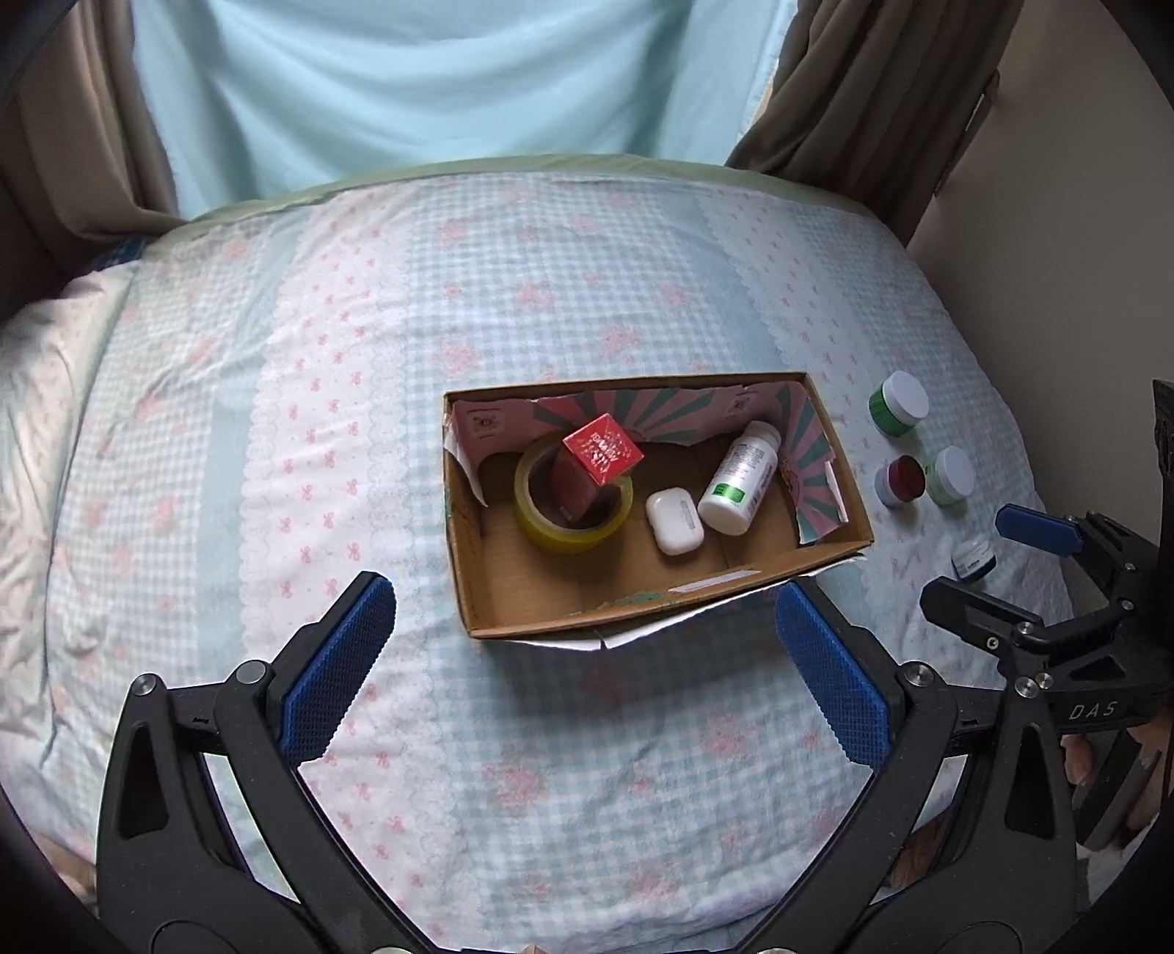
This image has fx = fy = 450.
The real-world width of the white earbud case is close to 43mm.
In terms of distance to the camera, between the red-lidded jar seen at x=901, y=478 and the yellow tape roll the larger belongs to the red-lidded jar.
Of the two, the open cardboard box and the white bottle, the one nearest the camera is the open cardboard box.
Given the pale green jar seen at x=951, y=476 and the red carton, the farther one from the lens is the pale green jar.
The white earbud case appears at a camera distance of 382mm.
